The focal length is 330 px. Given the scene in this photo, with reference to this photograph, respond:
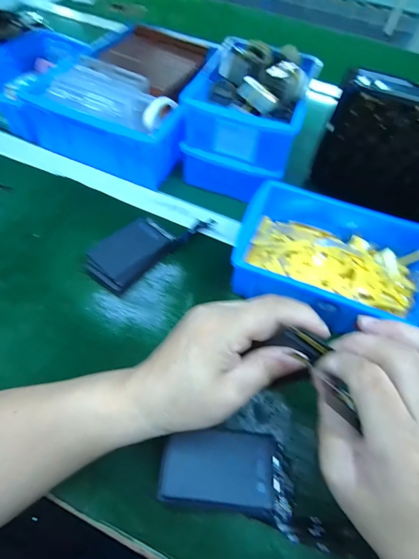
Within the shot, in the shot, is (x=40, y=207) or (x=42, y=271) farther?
(x=40, y=207)

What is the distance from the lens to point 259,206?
14.26 inches

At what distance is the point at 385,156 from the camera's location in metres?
0.376

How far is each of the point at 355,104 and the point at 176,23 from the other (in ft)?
2.144

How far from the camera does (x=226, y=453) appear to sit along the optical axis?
0.801 feet

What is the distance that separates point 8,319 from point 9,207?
0.161 metres

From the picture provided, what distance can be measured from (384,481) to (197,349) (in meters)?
0.109

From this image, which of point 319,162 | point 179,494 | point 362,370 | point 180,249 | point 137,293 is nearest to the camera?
point 362,370

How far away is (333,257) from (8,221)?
383 mm

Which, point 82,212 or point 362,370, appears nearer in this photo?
point 362,370

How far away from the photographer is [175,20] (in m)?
0.768

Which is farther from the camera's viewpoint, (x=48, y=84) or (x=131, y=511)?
(x=48, y=84)

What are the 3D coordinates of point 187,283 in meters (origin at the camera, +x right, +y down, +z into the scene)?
(-0.026, 0.004, 0.380)

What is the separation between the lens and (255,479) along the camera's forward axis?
0.239 m

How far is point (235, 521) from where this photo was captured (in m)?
0.255

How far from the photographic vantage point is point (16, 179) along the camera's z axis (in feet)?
1.407

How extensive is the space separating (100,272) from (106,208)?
0.111 meters

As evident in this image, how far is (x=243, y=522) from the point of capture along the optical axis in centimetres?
25.6

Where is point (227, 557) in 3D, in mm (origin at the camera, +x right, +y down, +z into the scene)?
(13, 198, 245)

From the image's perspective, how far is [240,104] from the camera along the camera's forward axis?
0.397 m

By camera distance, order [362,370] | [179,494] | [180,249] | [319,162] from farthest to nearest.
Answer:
[319,162] → [180,249] → [179,494] → [362,370]

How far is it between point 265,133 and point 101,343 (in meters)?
0.285

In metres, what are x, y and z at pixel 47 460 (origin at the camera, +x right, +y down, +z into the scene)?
(-0.098, 0.108, 0.200)
